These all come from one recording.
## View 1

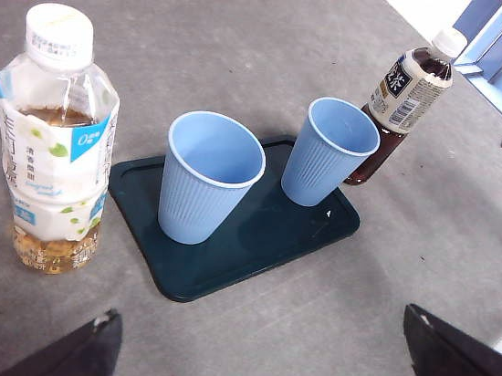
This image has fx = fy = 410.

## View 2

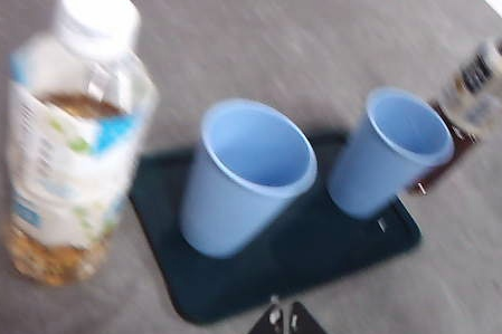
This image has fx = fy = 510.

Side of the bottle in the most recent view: left.
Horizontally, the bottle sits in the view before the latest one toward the left.
